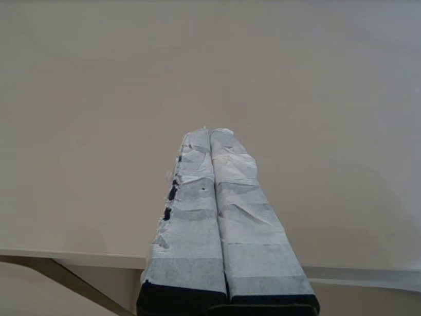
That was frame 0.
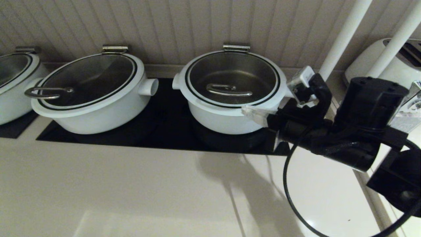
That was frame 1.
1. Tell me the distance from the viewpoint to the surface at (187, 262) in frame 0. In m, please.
0.081
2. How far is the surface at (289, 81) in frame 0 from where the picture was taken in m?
0.299
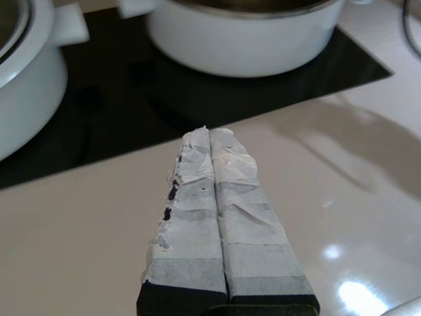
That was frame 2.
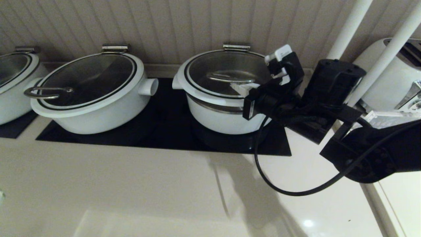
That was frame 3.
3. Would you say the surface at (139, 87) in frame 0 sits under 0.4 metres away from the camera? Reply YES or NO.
YES.
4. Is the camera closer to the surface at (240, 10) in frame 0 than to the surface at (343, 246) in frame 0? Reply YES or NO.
NO.
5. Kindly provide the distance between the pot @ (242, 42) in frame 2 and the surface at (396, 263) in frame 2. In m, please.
0.323
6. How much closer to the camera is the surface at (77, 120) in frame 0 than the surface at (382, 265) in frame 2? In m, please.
0.093
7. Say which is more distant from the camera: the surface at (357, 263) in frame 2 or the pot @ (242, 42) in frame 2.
pot @ (242, 42) in frame 2
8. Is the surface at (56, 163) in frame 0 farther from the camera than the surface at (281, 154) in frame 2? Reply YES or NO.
NO.
